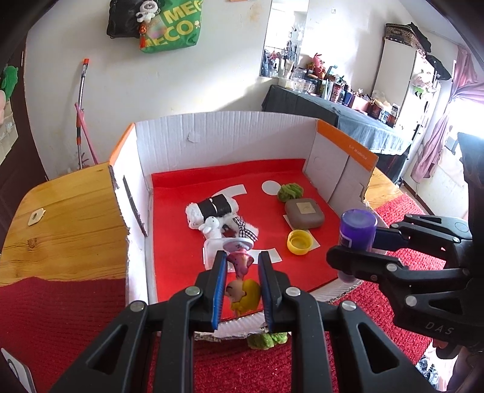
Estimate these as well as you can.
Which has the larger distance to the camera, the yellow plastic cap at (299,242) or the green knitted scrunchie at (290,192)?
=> green knitted scrunchie
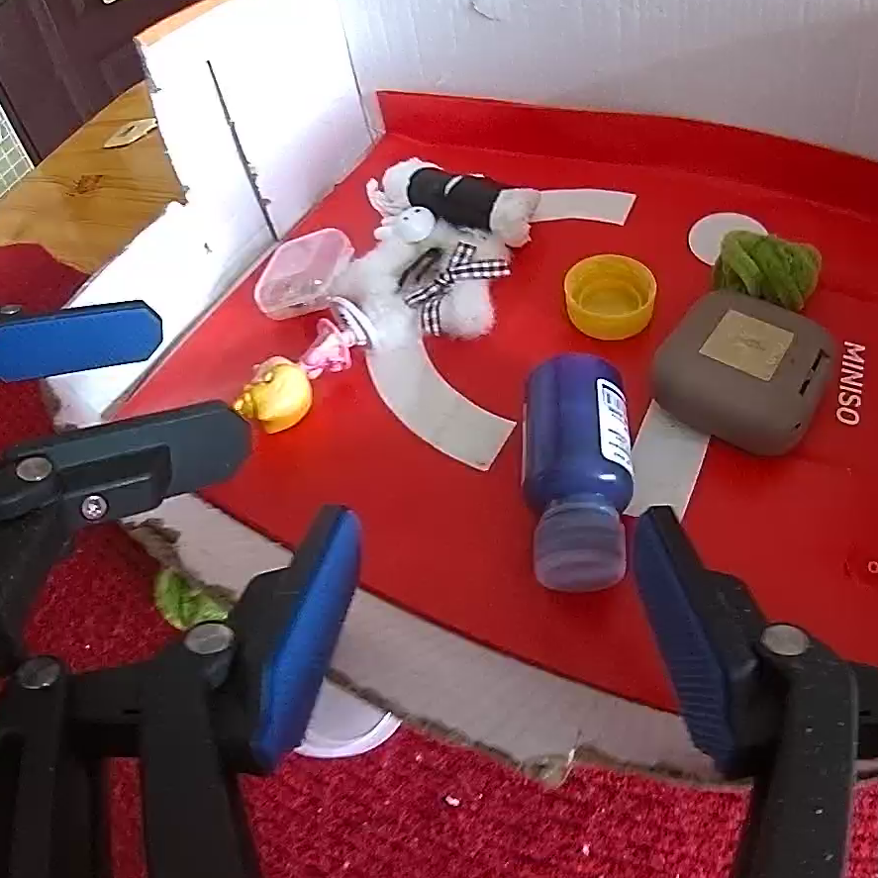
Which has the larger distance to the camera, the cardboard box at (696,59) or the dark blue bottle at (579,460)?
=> cardboard box
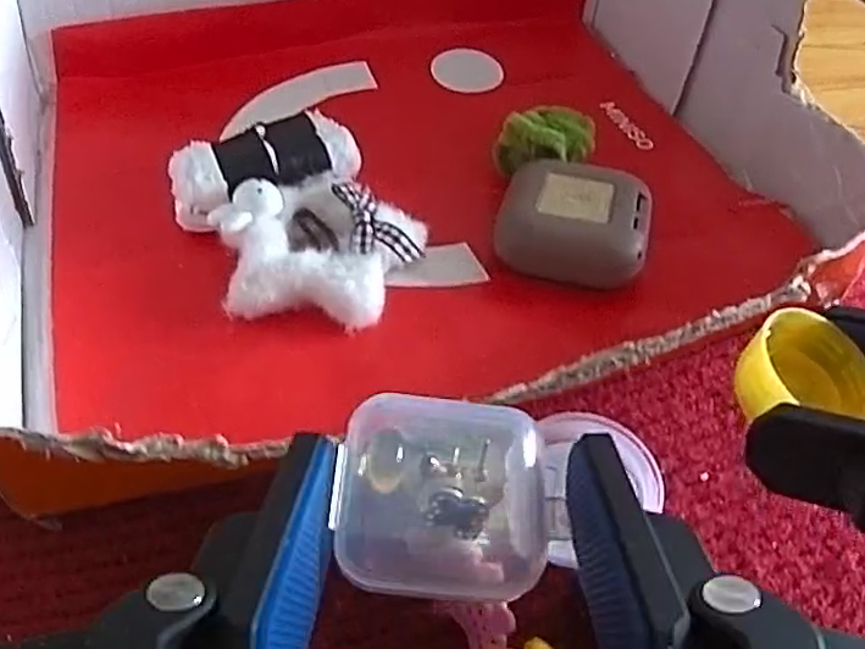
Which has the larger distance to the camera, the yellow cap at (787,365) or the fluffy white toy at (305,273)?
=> fluffy white toy
